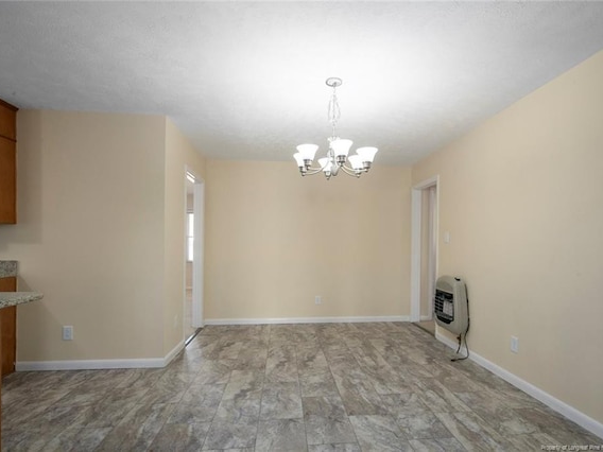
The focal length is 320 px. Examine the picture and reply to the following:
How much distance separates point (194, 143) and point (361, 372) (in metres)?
3.28

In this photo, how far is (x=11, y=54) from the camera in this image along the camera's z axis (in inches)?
86.3

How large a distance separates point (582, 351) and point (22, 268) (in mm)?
4617

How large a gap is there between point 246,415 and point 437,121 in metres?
3.09

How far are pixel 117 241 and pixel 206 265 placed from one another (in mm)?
1712

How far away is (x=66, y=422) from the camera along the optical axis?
7.39 feet

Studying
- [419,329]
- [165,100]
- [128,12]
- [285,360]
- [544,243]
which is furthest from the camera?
[419,329]

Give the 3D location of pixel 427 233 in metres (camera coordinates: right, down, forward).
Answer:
(2.07, 0.13, 5.16)

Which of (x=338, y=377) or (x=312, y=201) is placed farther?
(x=312, y=201)

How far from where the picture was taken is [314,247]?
4.96m

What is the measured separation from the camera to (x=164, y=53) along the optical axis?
83.2 inches

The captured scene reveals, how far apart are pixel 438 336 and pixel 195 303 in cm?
335

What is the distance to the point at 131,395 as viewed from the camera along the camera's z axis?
264cm

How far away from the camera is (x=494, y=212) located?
302cm

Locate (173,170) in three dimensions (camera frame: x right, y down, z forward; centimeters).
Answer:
(-135, -59, 347)

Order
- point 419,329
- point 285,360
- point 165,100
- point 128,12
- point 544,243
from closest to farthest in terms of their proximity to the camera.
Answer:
point 128,12
point 544,243
point 165,100
point 285,360
point 419,329

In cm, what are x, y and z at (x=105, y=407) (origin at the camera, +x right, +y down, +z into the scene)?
(-144, 135, 244)

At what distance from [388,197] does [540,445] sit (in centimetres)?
364

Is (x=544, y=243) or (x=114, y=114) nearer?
(x=544, y=243)

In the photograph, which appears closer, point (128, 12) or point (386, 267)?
point (128, 12)

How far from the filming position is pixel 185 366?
3230 millimetres

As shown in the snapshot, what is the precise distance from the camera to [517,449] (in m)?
1.84

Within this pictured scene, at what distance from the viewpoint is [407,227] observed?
506 cm
